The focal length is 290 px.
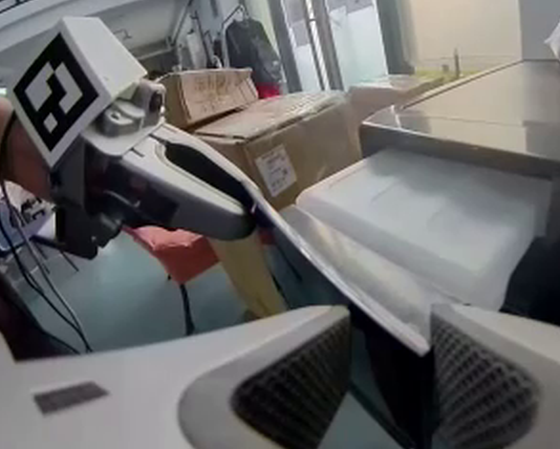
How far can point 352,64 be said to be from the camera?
6.339 ft

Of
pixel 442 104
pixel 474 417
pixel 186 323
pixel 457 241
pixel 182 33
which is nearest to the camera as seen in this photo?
pixel 474 417

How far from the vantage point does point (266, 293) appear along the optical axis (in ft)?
3.194

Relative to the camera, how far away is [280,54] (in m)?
2.741

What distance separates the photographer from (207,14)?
11.635 feet

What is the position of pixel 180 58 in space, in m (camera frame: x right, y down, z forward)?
(-1.727, -2.488, 4.272)

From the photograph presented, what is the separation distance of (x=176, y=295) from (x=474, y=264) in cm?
169.8

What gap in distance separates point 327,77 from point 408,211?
8.020ft

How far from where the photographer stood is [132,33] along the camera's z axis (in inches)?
162.52

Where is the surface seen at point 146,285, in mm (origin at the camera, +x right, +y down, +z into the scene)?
(-807, 373, 1822)

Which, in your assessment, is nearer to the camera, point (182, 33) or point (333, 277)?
point (333, 277)

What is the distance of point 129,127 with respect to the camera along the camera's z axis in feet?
0.664

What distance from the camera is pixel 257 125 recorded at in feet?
2.085

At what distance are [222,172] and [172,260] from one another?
0.994m

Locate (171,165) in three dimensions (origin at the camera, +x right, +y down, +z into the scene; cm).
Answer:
(-8.0, -4.0, 21.4)

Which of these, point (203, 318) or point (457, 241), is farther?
point (203, 318)

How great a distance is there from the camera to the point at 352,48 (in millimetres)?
1839

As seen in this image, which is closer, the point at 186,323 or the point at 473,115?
the point at 473,115

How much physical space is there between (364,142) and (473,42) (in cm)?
134.0

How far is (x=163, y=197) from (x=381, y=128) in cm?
19.3

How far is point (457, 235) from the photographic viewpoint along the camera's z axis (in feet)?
0.413

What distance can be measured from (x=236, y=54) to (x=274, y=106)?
2249 mm

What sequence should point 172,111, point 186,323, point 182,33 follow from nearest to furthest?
point 172,111 < point 186,323 < point 182,33
